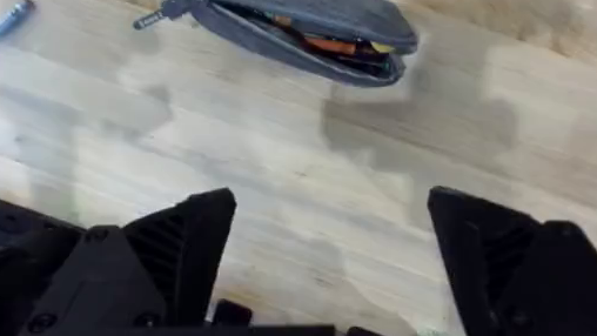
Prompt: What is the depth value of the point at [44, 28]?
A. 18 centimeters B. 50 centimeters C. 30 centimeters D. 10 centimeters
Response: B

Prompt: So how far away from us is the point at [293, 80] in this picture?
A. 23 centimeters B. 47 centimeters C. 6 centimeters D. 12 centimeters
Response: B

Prompt: Please compute the straight-line distance between the point at [534, 132] and the point at [436, 9].
A. 16 centimeters B. 8 centimeters C. 2 centimeters D. 4 centimeters
Response: A

